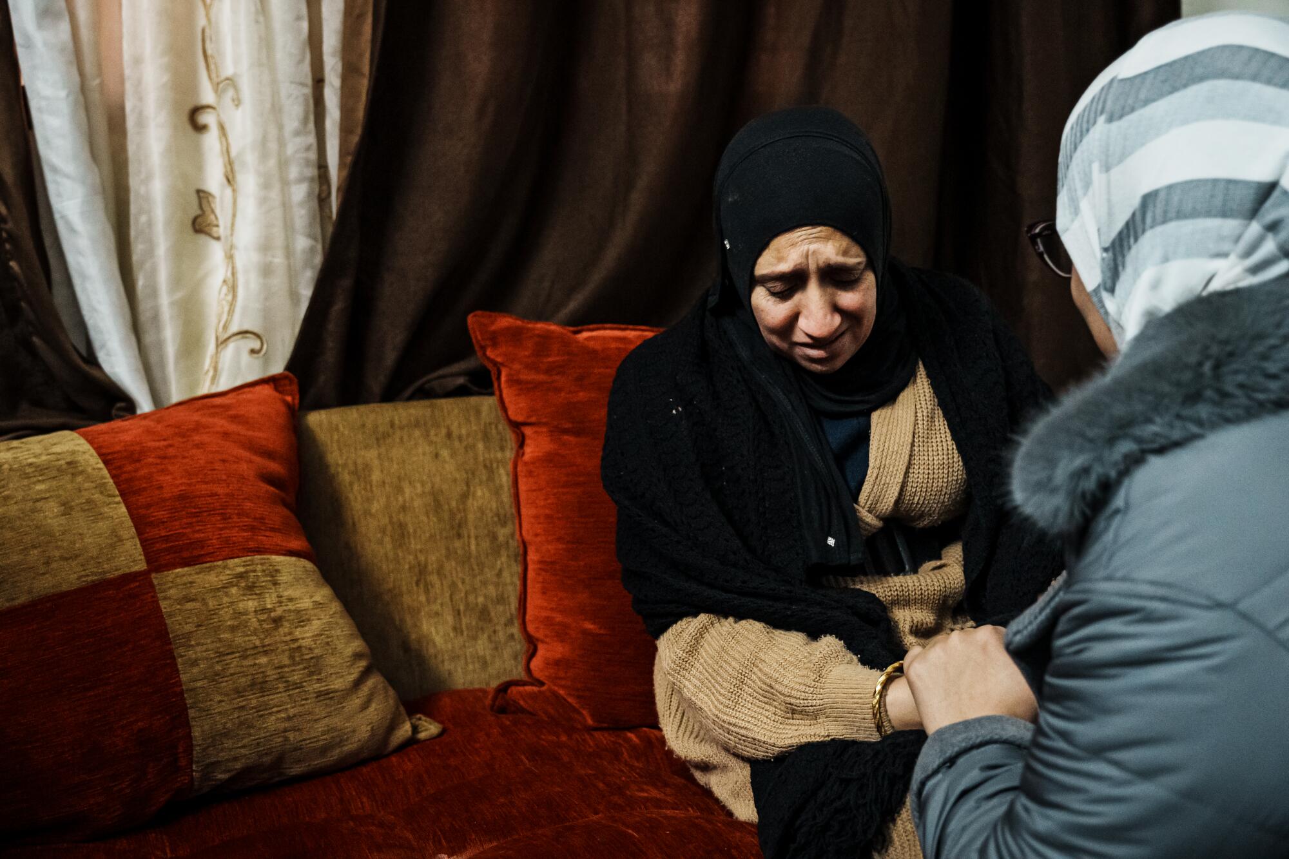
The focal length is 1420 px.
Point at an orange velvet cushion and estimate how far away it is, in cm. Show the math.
Location: (566, 521)
Edge pixels: (542, 324), (593, 726)
Span in the image = sqrt((593 - 542)**2 + (726 - 324)**2) = 405 px
Real span ~ 46.2 cm
Distance = focal length * real span / span in the image = 1420 * 46.2 / 405 = 162.0 cm
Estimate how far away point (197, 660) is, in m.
1.366
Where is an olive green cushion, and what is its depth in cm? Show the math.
Location: (417, 537)
Edge pixels: (376, 405), (464, 686)
Span in the image = sqrt((464 - 376)**2 + (686 - 405)**2) = 294 px
Real span ~ 34.6 cm
Distance = focal length * real span / span in the image = 1420 * 34.6 / 294 = 167.1 cm
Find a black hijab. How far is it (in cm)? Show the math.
Location: (812, 195)
Edge pixels: (771, 115), (869, 412)
Span in the image = sqrt((869 - 771)**2 + (412 - 115)**2) = 313 px
Real span ~ 31.7 cm
Distance = focal length * real span / span in the image = 1420 * 31.7 / 313 = 143.8 cm
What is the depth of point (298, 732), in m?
1.402
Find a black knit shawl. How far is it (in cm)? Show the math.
Location: (756, 531)
Edge pixels: (813, 851), (896, 263)
Span in the image = sqrt((896 - 813)**2 + (851 - 263)**2) = 594 px
Real span ~ 60.6 cm
Distance = focal length * real span / span in the image = 1420 * 60.6 / 594 = 144.9 cm
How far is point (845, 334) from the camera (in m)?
1.432
